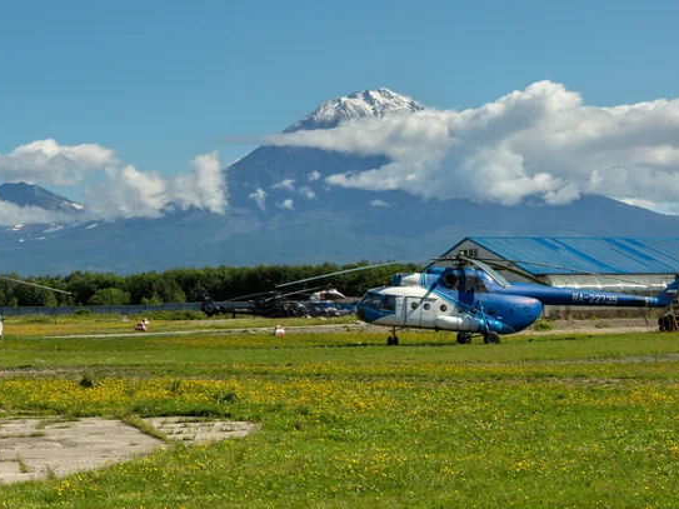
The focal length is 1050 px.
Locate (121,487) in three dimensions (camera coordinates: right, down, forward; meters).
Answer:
(-2.62, 2.81, 12.62)

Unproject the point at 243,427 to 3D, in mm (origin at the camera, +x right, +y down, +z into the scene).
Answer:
(-1677, 3006, 18220)

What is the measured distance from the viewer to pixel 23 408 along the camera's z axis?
68.7 feet

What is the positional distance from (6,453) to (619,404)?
38.0 ft

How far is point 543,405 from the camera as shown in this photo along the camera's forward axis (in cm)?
2036

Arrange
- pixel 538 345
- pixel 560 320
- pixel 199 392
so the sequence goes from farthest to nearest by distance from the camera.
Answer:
pixel 560 320 → pixel 538 345 → pixel 199 392

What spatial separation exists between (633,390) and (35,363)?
20.3 meters

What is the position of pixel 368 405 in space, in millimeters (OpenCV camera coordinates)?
(562, 2955, 20421)

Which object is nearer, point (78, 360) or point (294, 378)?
point (294, 378)

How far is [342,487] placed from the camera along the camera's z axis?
12.6 meters

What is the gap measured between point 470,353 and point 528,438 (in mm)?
23827

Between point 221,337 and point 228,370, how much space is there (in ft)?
89.9

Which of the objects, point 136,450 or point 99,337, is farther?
point 99,337

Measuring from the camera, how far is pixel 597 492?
40.0 ft

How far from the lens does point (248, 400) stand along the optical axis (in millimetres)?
21470

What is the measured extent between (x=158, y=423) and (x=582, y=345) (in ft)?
93.4

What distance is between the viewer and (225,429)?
17.9m

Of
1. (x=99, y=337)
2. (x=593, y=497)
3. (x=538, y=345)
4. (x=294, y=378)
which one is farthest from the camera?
(x=99, y=337)

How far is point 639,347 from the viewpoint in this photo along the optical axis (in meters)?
42.0

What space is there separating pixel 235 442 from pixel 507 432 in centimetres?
435

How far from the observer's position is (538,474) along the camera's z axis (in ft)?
43.4

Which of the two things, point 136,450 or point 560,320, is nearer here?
point 136,450

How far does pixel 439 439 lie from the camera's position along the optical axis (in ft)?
53.1
